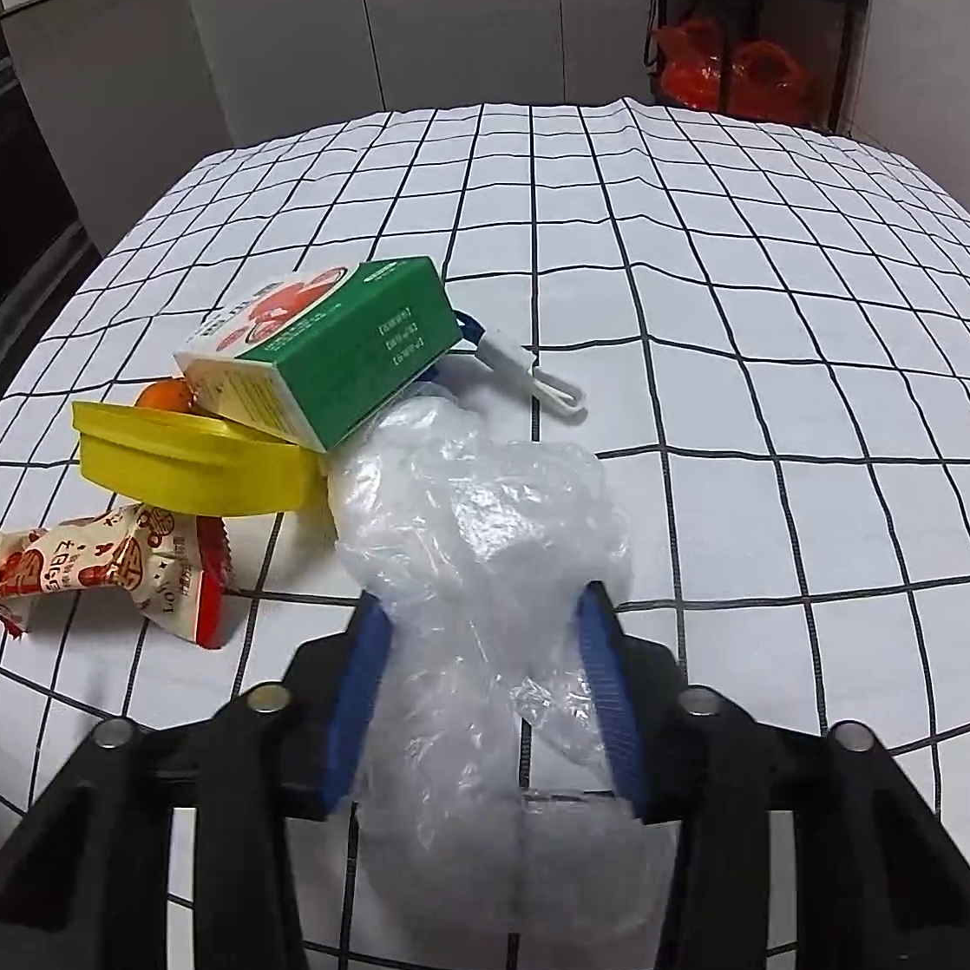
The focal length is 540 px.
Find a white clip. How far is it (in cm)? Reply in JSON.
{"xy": [559, 396], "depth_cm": 16.1}
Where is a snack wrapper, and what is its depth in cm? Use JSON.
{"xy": [168, 560], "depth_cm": 12.4}
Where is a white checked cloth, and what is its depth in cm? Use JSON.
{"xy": [887, 493], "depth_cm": 13.9}
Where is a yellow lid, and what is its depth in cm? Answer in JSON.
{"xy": [178, 462], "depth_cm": 10.3}
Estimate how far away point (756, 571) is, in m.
0.13
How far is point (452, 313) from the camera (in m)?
0.14
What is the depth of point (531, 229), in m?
0.23
